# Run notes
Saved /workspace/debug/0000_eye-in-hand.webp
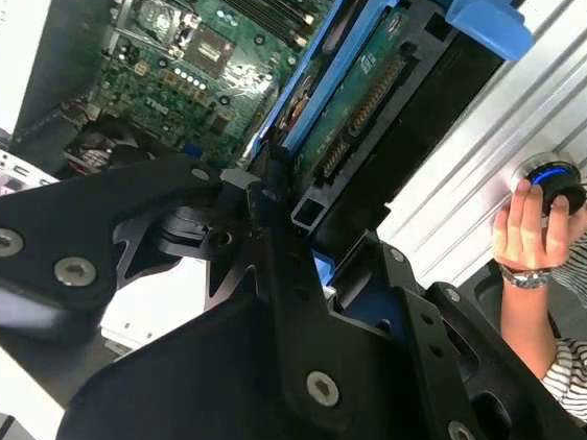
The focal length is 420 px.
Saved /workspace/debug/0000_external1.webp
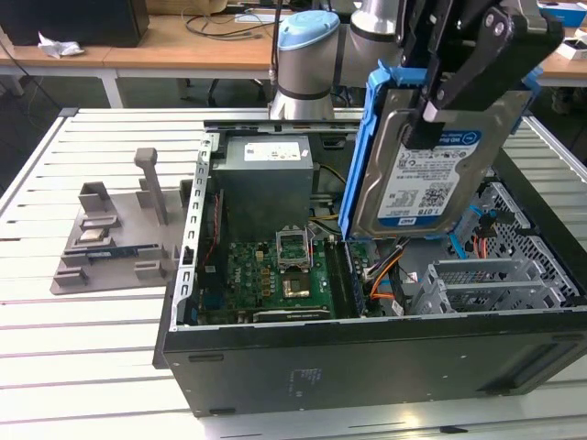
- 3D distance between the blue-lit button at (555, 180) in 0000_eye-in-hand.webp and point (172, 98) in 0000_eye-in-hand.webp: 435 millimeters.
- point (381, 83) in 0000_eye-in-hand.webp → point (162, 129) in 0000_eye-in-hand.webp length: 403 millimeters.
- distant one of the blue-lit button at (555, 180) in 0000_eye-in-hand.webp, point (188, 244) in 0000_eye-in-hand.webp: The blue-lit button at (555, 180) in 0000_eye-in-hand.webp.
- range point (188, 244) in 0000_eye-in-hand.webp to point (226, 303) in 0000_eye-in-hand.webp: 37 millimeters.
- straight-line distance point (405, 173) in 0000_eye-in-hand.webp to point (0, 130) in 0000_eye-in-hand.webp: 341 millimeters.
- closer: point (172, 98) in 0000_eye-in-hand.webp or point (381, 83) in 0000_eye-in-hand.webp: Point (381, 83) in 0000_eye-in-hand.webp.
